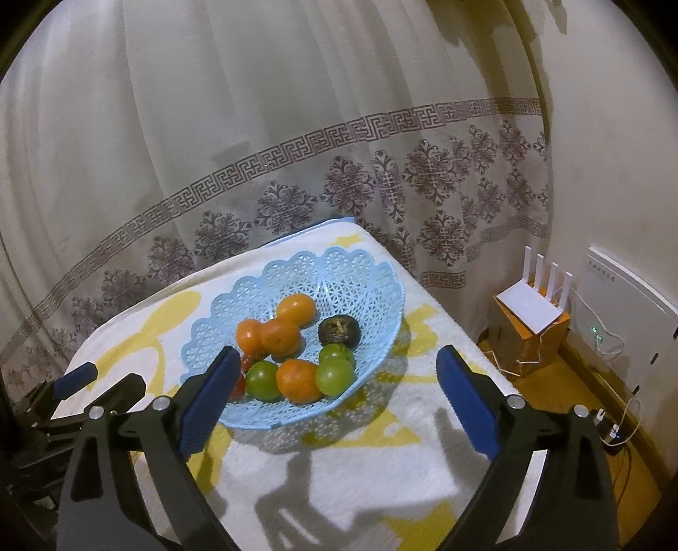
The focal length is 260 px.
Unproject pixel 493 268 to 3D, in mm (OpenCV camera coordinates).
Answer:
(527, -29, 764)

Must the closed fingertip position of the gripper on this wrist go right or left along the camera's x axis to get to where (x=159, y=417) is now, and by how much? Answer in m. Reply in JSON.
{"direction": "left", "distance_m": 0.056}

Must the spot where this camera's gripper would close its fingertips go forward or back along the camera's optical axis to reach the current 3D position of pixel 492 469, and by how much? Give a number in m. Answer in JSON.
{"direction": "back", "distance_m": 0.086}

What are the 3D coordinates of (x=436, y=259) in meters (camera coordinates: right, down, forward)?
(0.247, -0.045, 0.607)

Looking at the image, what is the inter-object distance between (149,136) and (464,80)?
0.771m

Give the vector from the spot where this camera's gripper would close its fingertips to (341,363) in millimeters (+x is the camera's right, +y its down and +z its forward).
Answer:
(2, 24, 47)

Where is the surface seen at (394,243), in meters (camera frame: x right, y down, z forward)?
(0.125, -0.074, 0.545)

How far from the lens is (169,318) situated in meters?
0.399

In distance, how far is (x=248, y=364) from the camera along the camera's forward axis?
8.71 inches

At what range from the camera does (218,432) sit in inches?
7.56

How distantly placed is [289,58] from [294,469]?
64.3 centimetres

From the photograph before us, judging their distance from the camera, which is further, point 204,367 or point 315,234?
point 315,234

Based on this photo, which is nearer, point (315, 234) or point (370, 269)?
point (370, 269)

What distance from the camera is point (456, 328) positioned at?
0.214 meters

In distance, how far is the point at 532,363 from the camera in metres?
0.681

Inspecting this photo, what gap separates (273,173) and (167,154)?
244 millimetres

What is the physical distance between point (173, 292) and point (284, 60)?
548 millimetres

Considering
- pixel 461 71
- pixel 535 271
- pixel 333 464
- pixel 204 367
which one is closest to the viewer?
pixel 333 464

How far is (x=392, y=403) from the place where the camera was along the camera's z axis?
0.176 meters

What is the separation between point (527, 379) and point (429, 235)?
68.0cm

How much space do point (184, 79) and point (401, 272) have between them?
0.567m

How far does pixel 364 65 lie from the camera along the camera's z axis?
0.366 meters

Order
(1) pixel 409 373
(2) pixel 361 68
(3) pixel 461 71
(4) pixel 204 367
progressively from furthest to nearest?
(3) pixel 461 71 > (2) pixel 361 68 > (4) pixel 204 367 > (1) pixel 409 373

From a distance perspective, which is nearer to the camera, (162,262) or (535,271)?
(162,262)

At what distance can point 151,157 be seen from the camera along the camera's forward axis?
40.8 centimetres

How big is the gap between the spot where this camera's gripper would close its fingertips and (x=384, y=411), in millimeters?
83

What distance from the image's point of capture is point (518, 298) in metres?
0.742
